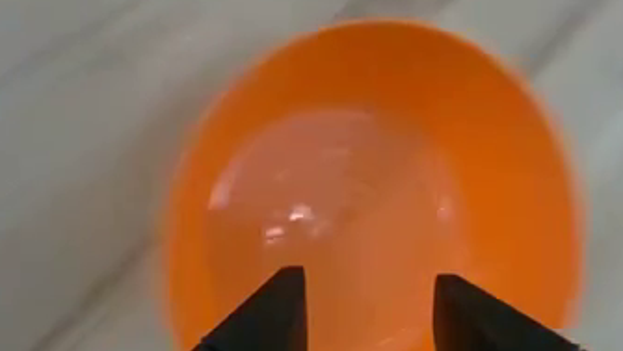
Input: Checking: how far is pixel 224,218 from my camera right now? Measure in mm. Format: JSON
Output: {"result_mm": 179}
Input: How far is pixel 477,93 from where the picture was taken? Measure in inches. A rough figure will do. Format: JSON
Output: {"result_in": 7}
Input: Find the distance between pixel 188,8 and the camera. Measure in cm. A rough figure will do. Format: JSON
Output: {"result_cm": 18}
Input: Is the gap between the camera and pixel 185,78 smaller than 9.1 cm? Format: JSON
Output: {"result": false}
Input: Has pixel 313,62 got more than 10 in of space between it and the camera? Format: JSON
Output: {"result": false}
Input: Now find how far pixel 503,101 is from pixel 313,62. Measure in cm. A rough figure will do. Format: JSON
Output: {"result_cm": 5}
